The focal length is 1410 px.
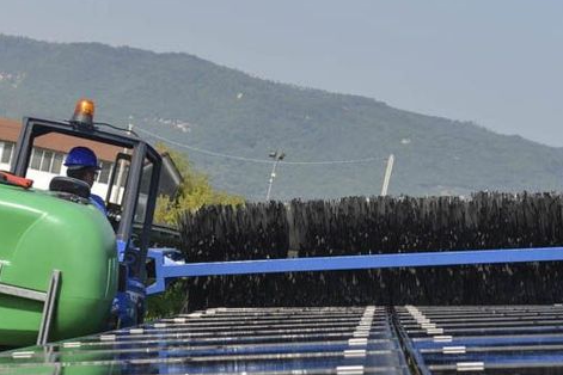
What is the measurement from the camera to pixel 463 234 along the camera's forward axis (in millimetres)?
17856

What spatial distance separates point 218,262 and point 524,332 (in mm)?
8726

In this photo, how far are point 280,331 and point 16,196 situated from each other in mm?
1995

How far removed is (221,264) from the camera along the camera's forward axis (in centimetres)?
1606

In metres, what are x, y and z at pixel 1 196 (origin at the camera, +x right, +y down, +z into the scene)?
(-1.86, 0.06, 9.45)

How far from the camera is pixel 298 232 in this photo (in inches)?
696

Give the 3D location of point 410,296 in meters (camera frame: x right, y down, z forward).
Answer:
(1.55, 1.31, 16.84)

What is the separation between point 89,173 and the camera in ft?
36.7

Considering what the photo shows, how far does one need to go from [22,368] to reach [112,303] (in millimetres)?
4063

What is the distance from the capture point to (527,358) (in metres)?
5.82

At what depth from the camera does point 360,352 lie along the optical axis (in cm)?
648

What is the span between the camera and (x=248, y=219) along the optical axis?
698 inches

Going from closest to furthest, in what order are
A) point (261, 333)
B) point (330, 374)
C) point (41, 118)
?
1. point (330, 374)
2. point (261, 333)
3. point (41, 118)

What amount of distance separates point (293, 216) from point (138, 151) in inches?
262

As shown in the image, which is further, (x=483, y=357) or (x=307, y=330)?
(x=307, y=330)

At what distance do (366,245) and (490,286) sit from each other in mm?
1837

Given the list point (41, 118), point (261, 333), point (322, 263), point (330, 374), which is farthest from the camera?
point (322, 263)

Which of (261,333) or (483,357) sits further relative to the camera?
(261,333)

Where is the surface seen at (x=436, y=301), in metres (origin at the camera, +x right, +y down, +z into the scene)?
(1.84, 1.35, 16.66)

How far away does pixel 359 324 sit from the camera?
10274 mm

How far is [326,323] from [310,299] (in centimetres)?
606

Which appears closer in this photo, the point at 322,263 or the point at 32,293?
the point at 32,293

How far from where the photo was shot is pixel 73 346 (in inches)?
323
